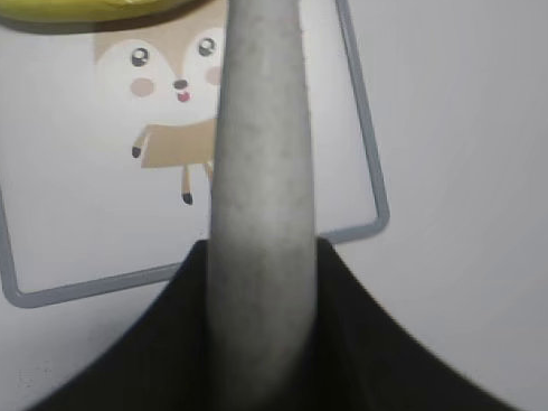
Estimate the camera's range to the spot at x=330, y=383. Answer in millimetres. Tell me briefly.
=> The estimated depth of the spot at x=330, y=383 from the camera is 85 millimetres.
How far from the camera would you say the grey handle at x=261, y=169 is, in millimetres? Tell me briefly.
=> The grey handle at x=261, y=169 has a depth from the camera of 85 millimetres.
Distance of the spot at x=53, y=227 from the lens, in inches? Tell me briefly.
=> The camera sees the spot at x=53, y=227 at a depth of 11.9 inches.
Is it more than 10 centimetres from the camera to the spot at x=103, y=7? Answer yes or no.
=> yes
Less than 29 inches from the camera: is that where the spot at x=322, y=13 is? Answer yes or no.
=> yes
